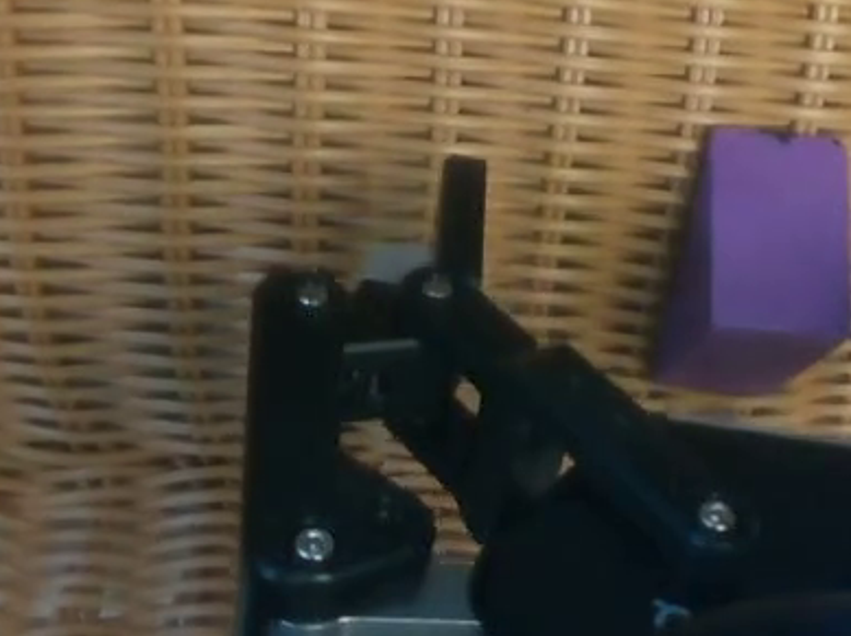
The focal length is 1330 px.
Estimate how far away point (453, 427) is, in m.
0.182
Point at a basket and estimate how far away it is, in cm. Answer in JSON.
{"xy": [73, 208], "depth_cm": 26.8}
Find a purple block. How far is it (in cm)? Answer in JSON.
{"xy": [758, 256], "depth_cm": 26.9}
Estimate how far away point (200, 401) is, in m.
0.291
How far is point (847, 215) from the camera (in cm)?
27.6
